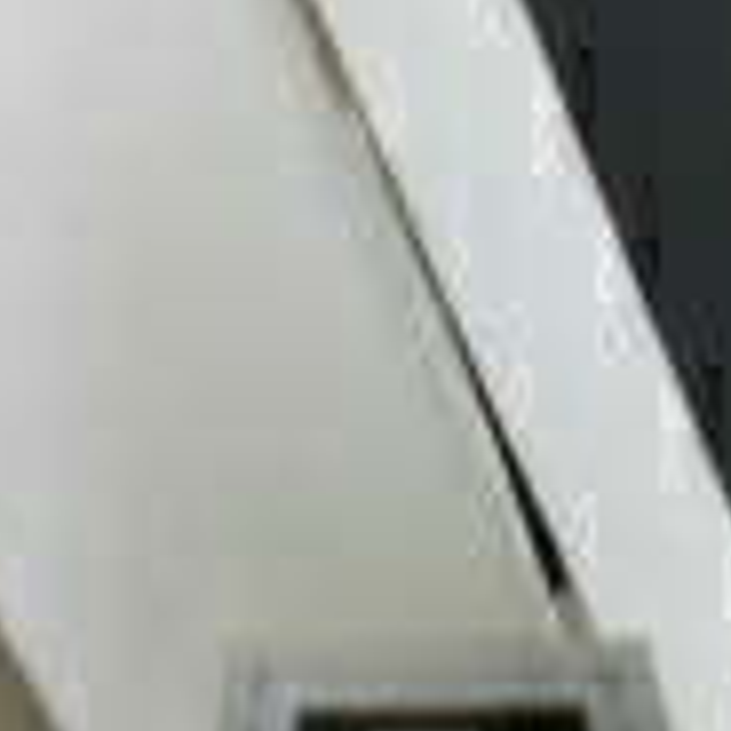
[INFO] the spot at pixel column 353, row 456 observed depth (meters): 0.094
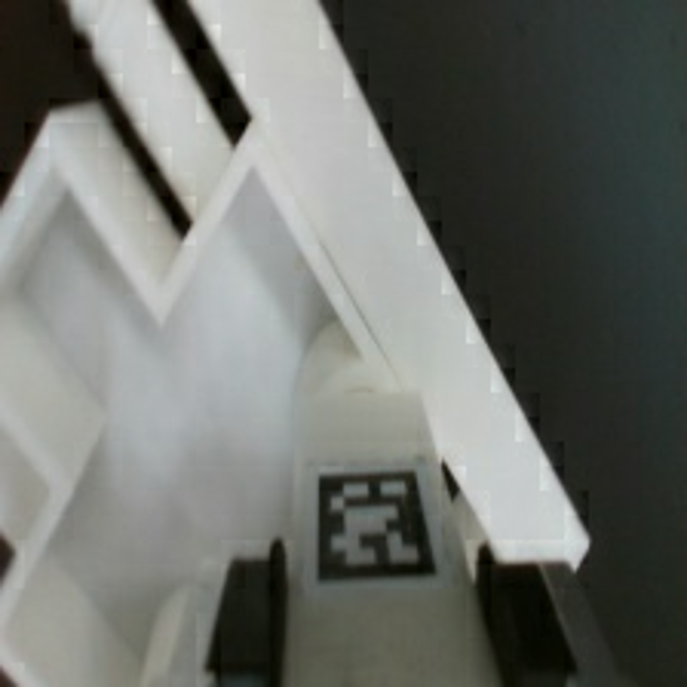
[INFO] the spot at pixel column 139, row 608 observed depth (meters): 0.161
